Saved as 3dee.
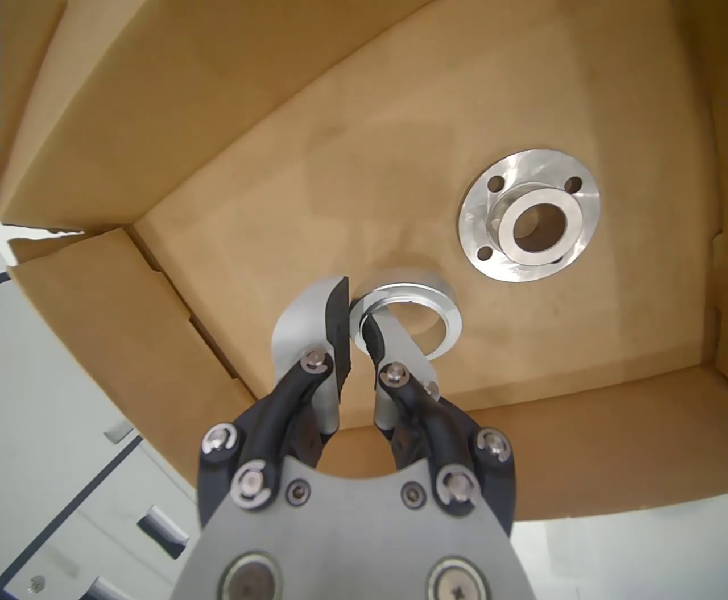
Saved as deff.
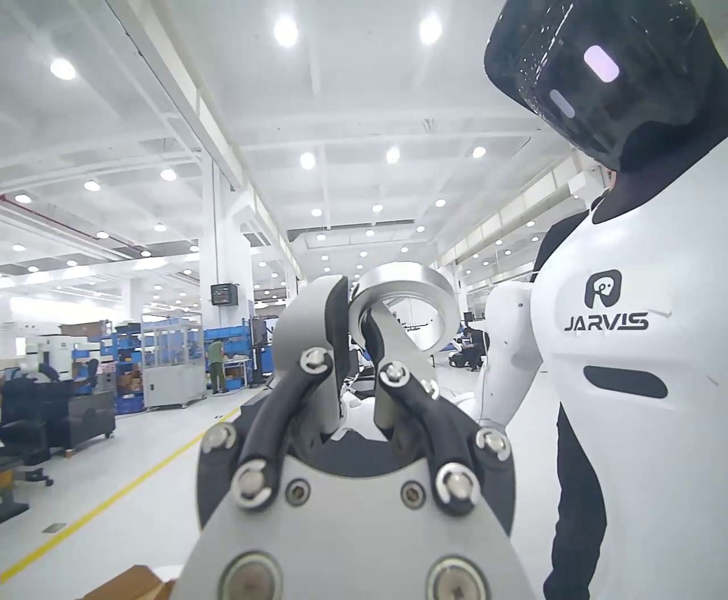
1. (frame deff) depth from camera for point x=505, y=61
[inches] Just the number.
11.1
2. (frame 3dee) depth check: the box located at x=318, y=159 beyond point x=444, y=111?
yes
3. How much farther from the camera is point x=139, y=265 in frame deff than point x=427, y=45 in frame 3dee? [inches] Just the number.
272.3
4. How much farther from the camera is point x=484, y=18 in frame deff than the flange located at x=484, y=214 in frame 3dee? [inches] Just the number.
123.5
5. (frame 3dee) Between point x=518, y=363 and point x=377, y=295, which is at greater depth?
point x=518, y=363
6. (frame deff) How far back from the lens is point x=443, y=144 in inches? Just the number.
216.4
